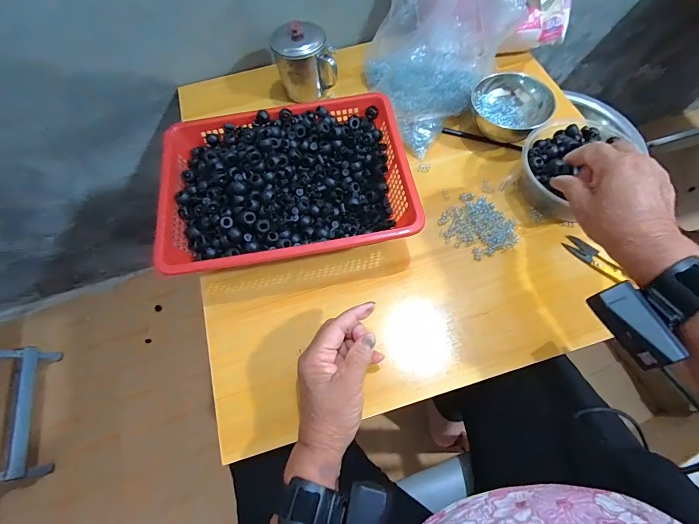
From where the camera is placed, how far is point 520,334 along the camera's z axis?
1.330 ft

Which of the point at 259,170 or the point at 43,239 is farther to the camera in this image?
the point at 43,239

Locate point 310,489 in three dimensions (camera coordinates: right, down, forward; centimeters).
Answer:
(-3.2, 18.9, 29.3)

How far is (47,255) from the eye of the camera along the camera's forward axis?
907 mm

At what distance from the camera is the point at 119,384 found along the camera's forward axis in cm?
87.9

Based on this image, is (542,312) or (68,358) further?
(68,358)

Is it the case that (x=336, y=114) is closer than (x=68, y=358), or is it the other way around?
(x=336, y=114)

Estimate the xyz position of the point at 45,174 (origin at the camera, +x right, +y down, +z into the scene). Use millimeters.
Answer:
(-599, -173, 696)

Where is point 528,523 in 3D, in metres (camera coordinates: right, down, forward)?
(0.137, 0.201, 0.272)

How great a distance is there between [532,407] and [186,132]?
0.564m

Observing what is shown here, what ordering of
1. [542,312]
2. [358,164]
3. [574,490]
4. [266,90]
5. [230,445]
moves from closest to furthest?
[574,490]
[230,445]
[542,312]
[358,164]
[266,90]

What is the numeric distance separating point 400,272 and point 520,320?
152mm

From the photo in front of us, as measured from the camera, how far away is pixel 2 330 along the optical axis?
43.69 inches

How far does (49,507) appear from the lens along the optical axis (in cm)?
75.4

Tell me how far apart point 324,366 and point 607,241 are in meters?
0.285

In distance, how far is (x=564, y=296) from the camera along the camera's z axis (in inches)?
19.51

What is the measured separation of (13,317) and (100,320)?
43.5cm

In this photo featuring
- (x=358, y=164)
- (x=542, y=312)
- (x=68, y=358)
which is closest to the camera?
(x=542, y=312)

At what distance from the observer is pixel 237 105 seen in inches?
23.40

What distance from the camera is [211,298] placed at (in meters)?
0.436

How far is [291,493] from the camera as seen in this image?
29.1cm

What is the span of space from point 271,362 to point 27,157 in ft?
2.127

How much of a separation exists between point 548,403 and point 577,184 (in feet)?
0.809
